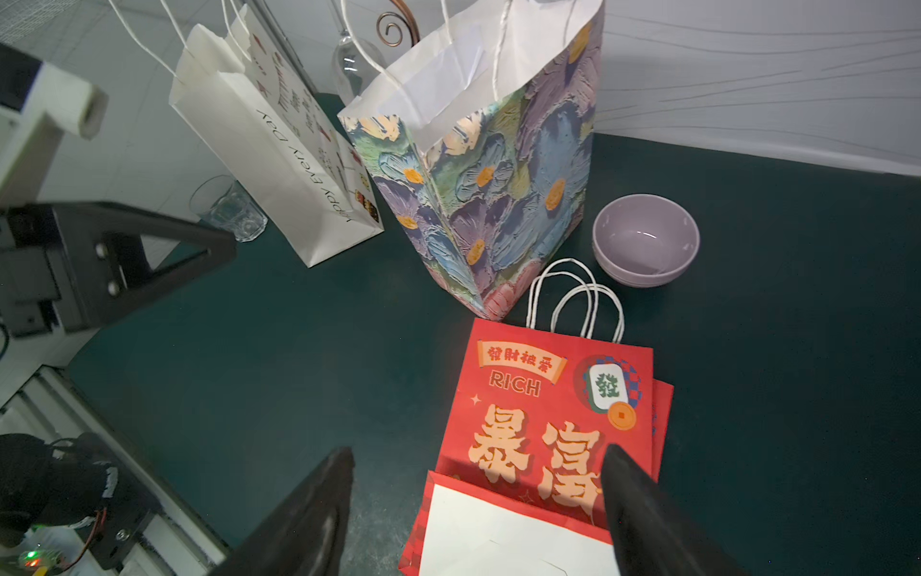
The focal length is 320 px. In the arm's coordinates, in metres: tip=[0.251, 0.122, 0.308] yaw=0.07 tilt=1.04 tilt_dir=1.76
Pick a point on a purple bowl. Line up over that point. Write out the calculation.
Purple bowl: pixel (644, 231)
Going straight down, the gripper lands at: (525, 493)
Offset right in the picture ≈ 0.181 m
Offset up in the picture ≈ 0.281 m
Picture right, in the arm's axes = (cos(yaw), sin(yaw)) = (cos(0.07), sin(0.07)) = (0.998, 0.070)
Picture up, in the arm's axes = (-sin(yaw), cos(yaw)) = (-0.070, 0.998)
Move = offset right × picture right + offset up × picture up = 0.181 × (0.998, 0.070) + 0.281 × (-0.070, 0.998) = (0.161, 0.293) m
Goal = tip + move = (0.251, 0.122) + (0.161, 0.293) = (0.412, 0.415) m
Length of the move = √(0.161² + 0.293²) = 0.334 m
Lined up to begin with (within 0.02 m)? 0.334 ≥ 0.02, so no
